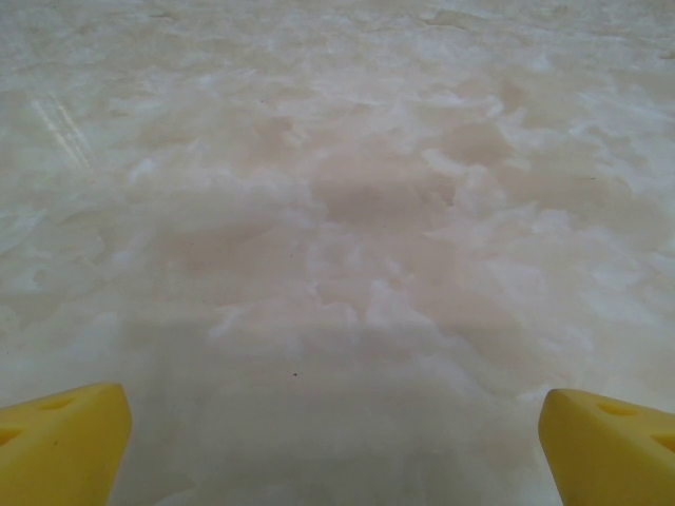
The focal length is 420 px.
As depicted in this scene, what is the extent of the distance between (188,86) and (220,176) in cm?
8.9

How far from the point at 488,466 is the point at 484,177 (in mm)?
135

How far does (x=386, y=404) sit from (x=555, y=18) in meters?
0.320

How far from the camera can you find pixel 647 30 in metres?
0.296

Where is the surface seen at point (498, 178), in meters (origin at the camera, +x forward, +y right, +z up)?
(0.210, 0.085, 0.039)

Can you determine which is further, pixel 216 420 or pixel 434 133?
pixel 434 133

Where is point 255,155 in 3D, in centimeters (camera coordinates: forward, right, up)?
(22.2, -4.0, 5.4)

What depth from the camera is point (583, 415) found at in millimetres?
79

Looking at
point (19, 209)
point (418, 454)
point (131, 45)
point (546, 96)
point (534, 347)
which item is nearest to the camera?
point (418, 454)

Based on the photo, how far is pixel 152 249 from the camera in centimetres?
18.6

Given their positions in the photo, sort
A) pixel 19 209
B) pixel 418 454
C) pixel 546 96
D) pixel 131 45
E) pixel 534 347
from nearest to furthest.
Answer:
1. pixel 418 454
2. pixel 534 347
3. pixel 19 209
4. pixel 546 96
5. pixel 131 45

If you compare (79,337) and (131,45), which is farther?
(131,45)

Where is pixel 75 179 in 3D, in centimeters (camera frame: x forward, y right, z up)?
(21.3, -13.2, 4.0)

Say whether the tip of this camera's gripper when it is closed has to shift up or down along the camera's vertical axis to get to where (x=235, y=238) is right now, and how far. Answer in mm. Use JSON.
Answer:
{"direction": "up", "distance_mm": 42}

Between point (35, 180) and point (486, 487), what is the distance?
0.246 metres

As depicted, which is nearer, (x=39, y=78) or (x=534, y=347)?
(x=534, y=347)

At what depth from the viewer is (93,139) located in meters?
0.231

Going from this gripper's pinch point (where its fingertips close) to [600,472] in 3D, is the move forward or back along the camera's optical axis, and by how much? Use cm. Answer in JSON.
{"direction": "back", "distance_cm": 1.9}

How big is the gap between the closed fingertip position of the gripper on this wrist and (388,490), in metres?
0.056

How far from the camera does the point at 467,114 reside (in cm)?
24.1

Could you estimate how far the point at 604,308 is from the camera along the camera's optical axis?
0.544ft

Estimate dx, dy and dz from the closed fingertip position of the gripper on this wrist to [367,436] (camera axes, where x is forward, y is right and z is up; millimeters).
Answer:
(45, 12, -26)

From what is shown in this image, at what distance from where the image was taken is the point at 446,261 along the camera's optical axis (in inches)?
7.09

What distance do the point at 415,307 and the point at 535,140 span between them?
129 mm

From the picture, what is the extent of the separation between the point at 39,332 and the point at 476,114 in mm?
243

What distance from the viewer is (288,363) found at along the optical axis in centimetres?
15.4

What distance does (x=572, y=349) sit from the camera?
0.511 feet
